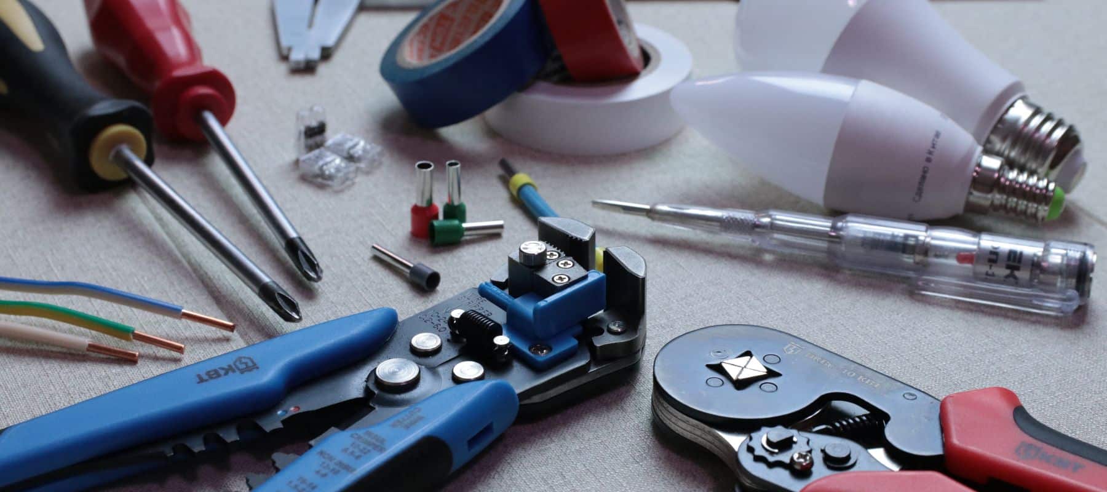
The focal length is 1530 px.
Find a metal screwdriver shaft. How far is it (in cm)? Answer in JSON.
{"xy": [208, 234], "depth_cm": 40.0}
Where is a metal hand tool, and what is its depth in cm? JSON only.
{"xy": [907, 253], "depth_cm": 40.4}
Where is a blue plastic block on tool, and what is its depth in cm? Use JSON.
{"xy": [549, 318], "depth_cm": 34.9}
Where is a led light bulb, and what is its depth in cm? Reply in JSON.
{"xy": [858, 145], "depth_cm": 41.7}
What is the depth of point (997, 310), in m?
0.394
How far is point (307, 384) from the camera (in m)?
0.341
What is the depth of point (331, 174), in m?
0.444
